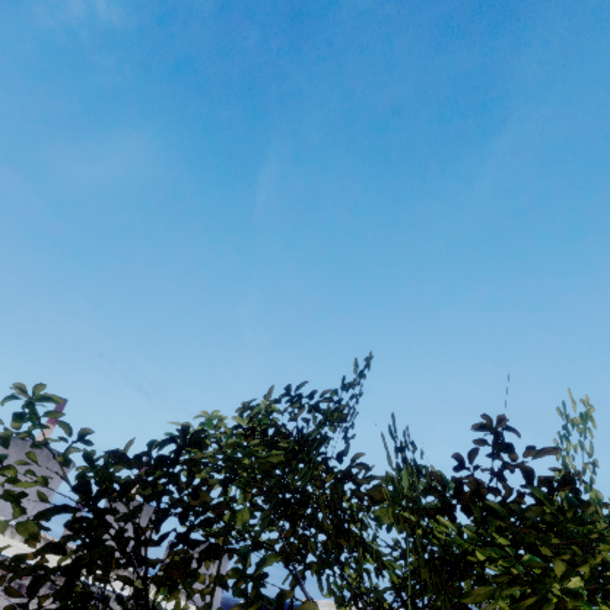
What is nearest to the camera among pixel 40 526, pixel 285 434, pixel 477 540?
pixel 40 526

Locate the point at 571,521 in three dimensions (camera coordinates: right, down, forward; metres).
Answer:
(1.78, 1.49, 3.09)

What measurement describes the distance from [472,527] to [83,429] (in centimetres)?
305

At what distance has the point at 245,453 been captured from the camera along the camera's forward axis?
421 centimetres

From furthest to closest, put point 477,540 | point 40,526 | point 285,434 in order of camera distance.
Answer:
point 285,434
point 477,540
point 40,526

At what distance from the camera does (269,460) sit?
4.29m

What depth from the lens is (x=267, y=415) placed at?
17.7ft

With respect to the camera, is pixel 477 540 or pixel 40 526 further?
pixel 477 540

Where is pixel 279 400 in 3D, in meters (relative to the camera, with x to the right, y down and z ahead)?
(-0.32, 1.22, 5.55)

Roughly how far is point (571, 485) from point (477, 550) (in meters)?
0.90

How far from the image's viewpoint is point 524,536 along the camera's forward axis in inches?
132

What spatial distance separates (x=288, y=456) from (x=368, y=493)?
46.7 inches

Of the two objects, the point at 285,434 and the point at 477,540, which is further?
the point at 285,434

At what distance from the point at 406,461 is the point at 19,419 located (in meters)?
2.40

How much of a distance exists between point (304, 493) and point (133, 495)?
71.8 inches

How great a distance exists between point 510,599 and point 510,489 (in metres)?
0.89

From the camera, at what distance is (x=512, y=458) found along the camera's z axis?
368 cm

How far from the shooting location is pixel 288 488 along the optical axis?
4.20 m

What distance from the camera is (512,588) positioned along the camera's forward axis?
2.43 metres

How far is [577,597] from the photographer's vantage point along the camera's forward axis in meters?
2.17

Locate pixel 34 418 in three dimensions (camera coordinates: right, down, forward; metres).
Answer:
(-1.51, 0.65, 2.47)

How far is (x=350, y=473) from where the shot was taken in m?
5.36
